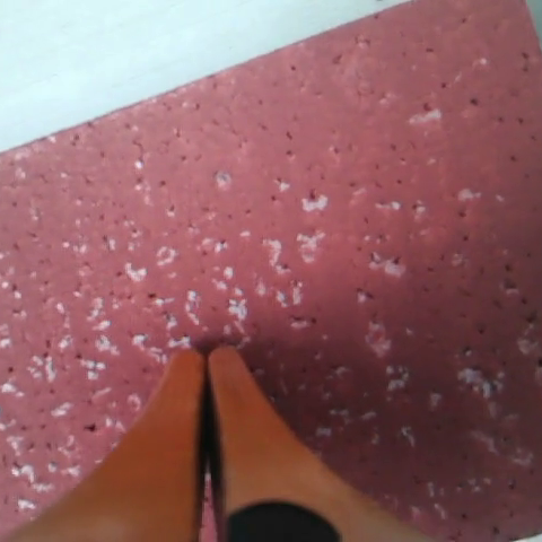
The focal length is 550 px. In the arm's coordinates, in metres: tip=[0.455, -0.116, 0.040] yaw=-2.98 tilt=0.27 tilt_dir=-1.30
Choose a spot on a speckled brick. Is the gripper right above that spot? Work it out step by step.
Speckled brick: at (335, 206)
Going straight down, the gripper lands at: (207, 383)
Gap right in the picture ≈ 0.028 m
Gap up in the picture ≈ 0.040 m
Picture right, in the arm's axes = (cos(yaw), sin(yaw)) = (cos(-2.98), sin(-2.98)) = (-0.987, -0.161)
Picture up, in the arm's axes = (-sin(yaw), cos(yaw)) = (0.161, -0.987)
Move = gap right · picture right + gap up · picture up = 0.028 · (-0.987, -0.161) + 0.040 · (0.161, -0.987) = (-0.021, -0.044) m
Target = tip + move = (0.455, -0.116) + (-0.021, -0.044) = (0.434, -0.160) m
Distance to move = √((-0.021)² + (-0.044)²) = 0.049 m
Lined up (within 0.02 m)? 0.049 ≥ 0.02, so no
